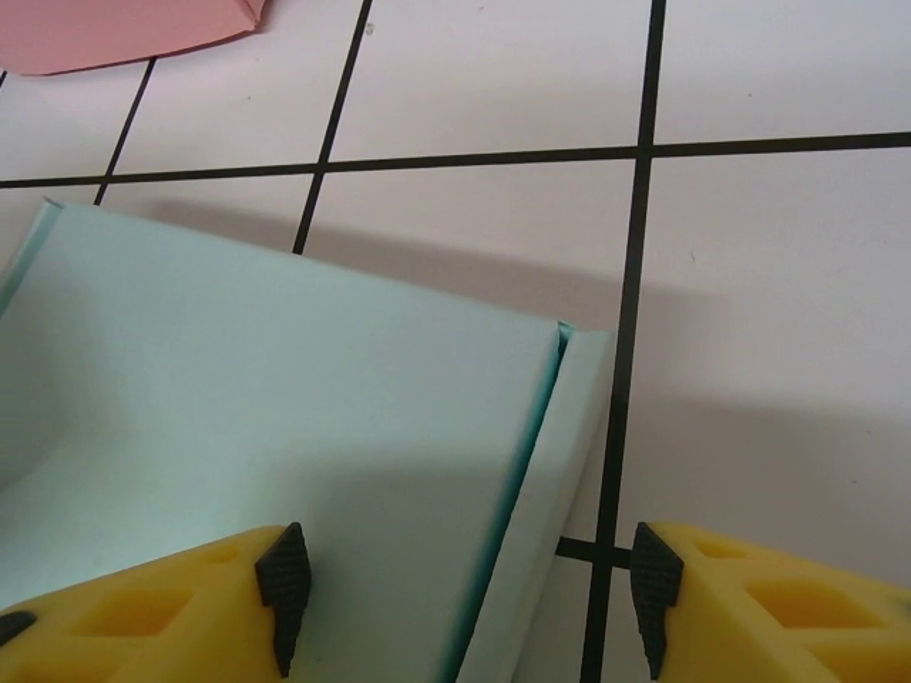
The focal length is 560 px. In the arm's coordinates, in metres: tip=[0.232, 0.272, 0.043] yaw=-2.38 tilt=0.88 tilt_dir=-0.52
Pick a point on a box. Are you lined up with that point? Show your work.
Box: at (285, 384)
Where the gripper would land, going straight down: (467, 554)
Offset right in the image ≈ -0.033 m
Offset up in the image ≈ 0.032 m
Image right, in the arm's axes = (cos(yaw), sin(yaw)) = (cos(-2.38), sin(-2.38)) = (-0.724, -0.690)
Image up, in the arm's axes = (-sin(yaw), cos(yaw)) = (0.690, -0.724)
Move = offset right · image right + offset up · image up = -0.033 · (-0.724, -0.690) + 0.032 · (0.690, -0.724) = (0.046, 0.000) m
Target = tip + move = (0.232, 0.272) + (0.046, 0.000) = (0.278, 0.272) m
Distance to move = √(0.046² + 0.000²) = 0.046 m
Lined up (within 0.02 m)? 0.046 ≥ 0.02, so no
